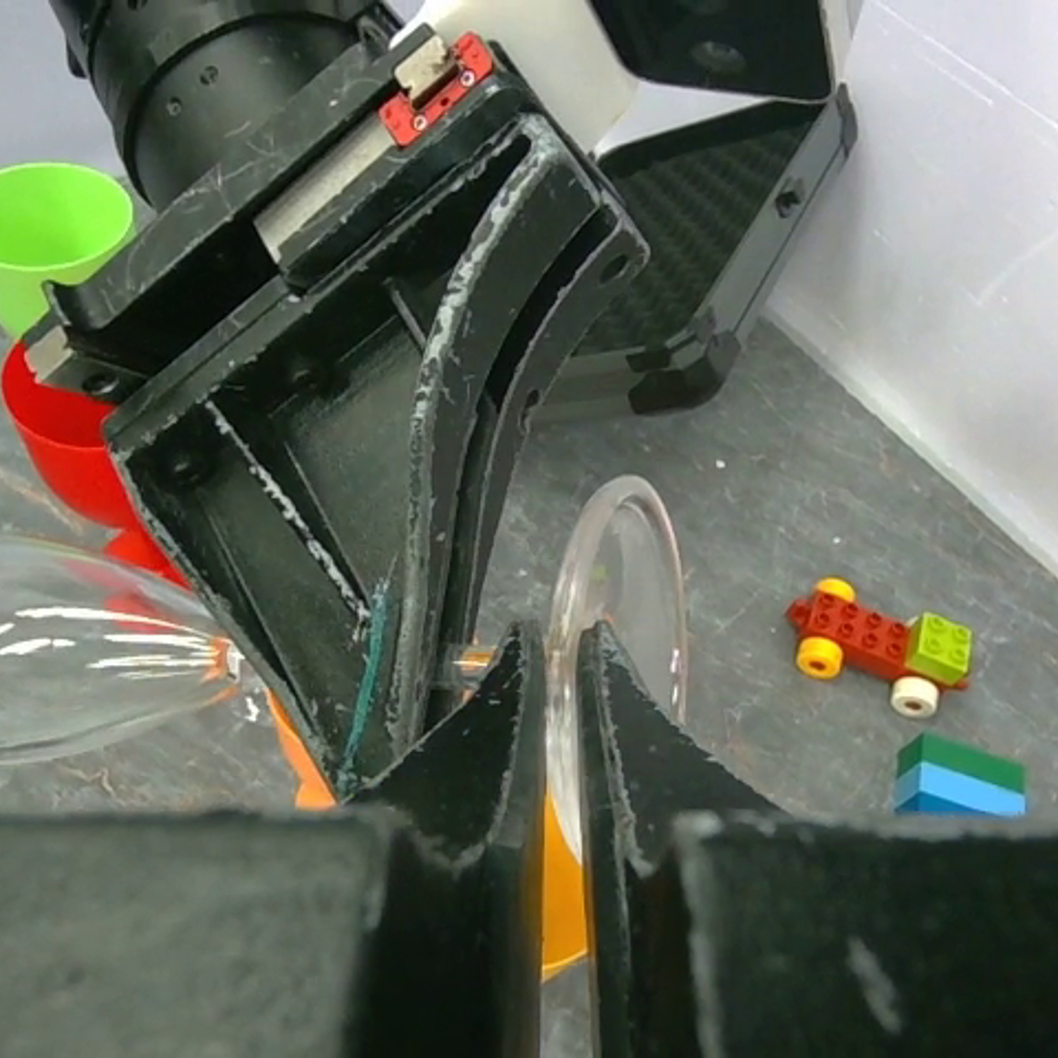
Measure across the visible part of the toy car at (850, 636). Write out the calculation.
Actual span ≈ 11.5 cm
Edges: (787, 611), (967, 683)
Apparent span = √((967 - 787)² + (683 - 611)²) = 194 px
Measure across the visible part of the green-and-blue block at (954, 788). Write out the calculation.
Actual span ≈ 6.5 cm
Edges: (896, 787), (1012, 790)
Apparent span = √((1012 - 896)² + (790 - 787)²) = 116 px
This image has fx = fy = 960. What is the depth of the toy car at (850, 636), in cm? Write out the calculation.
Depth = focal length · actual span / apparent span = 960 · 11.5 / 194 = 56.9 cm
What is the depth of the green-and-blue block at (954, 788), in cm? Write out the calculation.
Depth = focal length · actual span / apparent span = 960 · 6.5 / 116 = 53.8 cm
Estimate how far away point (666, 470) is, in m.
0.679
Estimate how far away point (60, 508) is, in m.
0.568
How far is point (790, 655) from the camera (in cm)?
60.8
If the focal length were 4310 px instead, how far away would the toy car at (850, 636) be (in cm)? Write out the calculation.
Depth = focal length · actual span / apparent span = 4310 · 11.5 / 194 = 255.5 cm
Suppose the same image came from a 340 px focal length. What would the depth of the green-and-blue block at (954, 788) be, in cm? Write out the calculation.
Depth = focal length · actual span / apparent span = 340 · 6.5 / 116 = 19.1 cm
